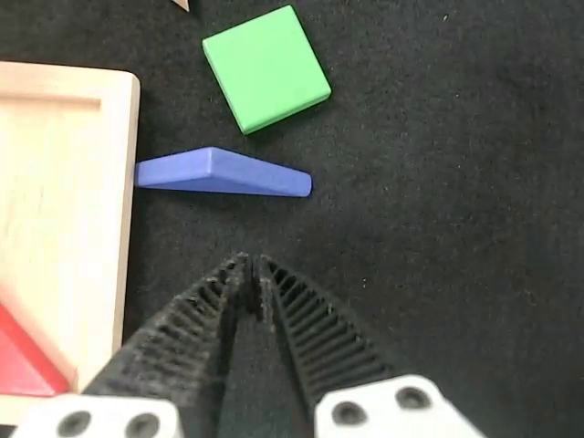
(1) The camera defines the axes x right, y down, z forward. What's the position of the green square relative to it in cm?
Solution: -0.9, -5.6, 15.1
